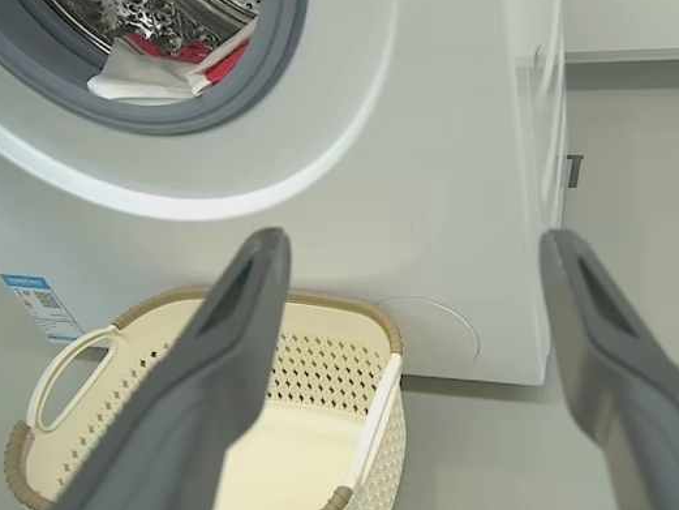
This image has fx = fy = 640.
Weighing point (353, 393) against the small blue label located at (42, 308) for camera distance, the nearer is point (353, 393).
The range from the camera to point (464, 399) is 25.8 inches.
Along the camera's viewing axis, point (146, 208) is 23.9 inches out.
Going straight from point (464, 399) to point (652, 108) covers 24.9 inches.
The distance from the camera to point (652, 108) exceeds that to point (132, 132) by 16.8 inches.
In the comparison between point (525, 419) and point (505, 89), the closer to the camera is point (505, 89).
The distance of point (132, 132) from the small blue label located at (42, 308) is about 11.8 inches.
